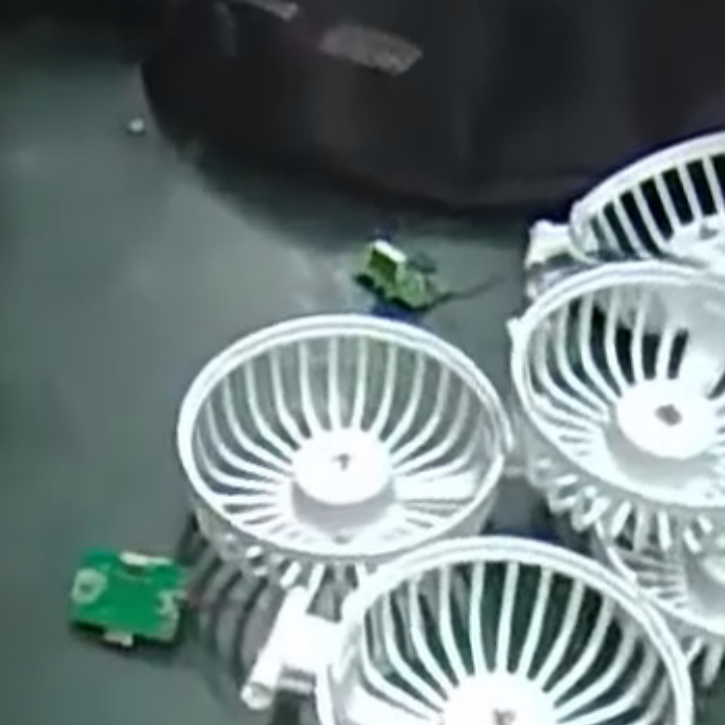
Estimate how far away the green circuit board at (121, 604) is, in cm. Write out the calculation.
Endpoints: (69, 595), (185, 595)
Real size ≈ 3.1 cm
Size in the image = 185 − 69 = 116 px
Focal length ≈ 1520 px
Depth = focal length × real size / size in the image = 1520 × 3.1 / 116 = 40.6 cm
